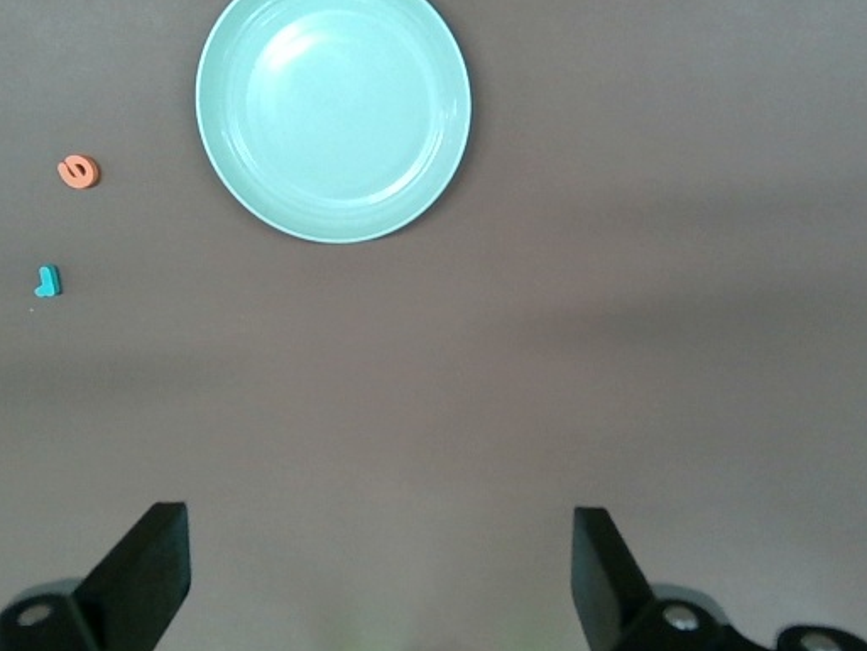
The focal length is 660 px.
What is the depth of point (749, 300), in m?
0.546
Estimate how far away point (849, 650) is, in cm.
9.3
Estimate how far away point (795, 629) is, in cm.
9.9
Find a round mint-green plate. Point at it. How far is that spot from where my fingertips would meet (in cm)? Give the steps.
Where the fingertips would meet: at (387, 521), depth: about 16.4 cm
Round mint-green plate: at (333, 87), depth: about 48.8 cm
Ahead = object depth - fingertip depth = 48.8 - 16.4 = 32.4 cm
Right of the fingertips: about -6.1 cm
Down from the fingertips: about -20.6 cm
Straight-line distance = sqrt(ahead^2 + right^2 + down^2) = sqrt(32.4^2 + (-6.1)^2 + (-20.6)^2) = 38.9 cm
